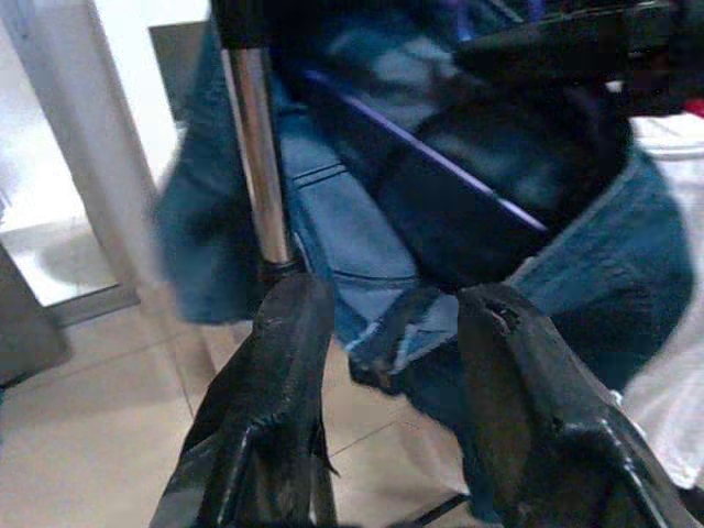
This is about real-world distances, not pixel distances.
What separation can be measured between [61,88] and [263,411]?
1097 mm

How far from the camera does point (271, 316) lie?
80mm

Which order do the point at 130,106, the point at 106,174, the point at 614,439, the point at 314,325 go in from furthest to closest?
the point at 106,174, the point at 130,106, the point at 314,325, the point at 614,439

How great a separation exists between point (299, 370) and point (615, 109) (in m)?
0.197

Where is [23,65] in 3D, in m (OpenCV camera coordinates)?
(-0.678, -0.408, 0.903)

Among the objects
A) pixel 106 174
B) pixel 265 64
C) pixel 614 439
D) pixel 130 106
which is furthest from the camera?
pixel 106 174

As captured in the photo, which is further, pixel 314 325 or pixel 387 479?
pixel 387 479

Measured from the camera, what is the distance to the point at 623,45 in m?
0.173

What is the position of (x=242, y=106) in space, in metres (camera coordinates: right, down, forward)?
(-0.051, -0.072, 0.202)

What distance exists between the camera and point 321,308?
88mm

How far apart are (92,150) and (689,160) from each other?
3.415 ft

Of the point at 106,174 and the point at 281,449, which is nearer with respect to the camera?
the point at 281,449

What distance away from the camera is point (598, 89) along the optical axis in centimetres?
19.6

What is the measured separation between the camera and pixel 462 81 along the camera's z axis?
225 millimetres

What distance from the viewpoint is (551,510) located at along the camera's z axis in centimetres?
6.4

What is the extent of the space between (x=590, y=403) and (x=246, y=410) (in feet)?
0.155

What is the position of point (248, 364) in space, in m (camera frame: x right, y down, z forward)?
(-0.017, 0.015, 0.069)

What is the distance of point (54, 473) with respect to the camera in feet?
2.884

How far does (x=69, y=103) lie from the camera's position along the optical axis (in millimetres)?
912

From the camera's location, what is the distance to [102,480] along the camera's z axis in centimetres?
86.7

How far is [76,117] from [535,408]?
3.621 ft

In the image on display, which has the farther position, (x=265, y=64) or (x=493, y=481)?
(x=265, y=64)
